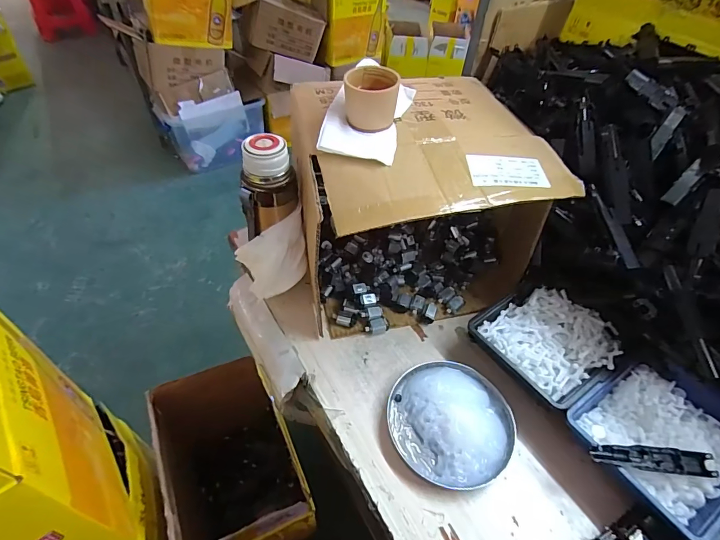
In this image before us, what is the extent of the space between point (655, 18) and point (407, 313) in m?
0.577

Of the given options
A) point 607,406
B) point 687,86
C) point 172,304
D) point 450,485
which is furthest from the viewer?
point 172,304

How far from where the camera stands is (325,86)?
543 mm

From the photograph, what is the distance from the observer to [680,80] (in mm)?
522

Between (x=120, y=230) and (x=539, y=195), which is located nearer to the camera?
(x=539, y=195)

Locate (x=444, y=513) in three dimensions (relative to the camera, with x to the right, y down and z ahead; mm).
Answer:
(87, 252, 398)

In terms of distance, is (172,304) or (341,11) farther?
(341,11)

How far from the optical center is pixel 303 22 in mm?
1671

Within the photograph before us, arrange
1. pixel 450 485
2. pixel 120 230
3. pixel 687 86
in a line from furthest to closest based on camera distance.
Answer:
pixel 120 230 → pixel 687 86 → pixel 450 485

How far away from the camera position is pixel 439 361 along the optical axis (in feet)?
1.641

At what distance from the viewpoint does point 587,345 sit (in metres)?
0.470

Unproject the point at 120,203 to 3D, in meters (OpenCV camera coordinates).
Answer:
(-1.054, -0.290, 1.692)

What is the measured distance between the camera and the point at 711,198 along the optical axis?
428 millimetres

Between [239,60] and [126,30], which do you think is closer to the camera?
[126,30]

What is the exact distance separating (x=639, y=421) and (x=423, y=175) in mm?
368

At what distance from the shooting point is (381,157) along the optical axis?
1.418ft

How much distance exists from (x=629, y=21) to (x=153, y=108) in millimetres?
1777

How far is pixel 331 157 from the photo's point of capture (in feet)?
1.420

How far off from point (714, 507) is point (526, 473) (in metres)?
0.163

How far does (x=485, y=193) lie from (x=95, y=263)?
1.590 meters

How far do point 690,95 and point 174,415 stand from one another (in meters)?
1.163

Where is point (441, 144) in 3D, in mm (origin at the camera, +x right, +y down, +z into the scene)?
(98, -149, 459)

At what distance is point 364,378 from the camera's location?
495 mm
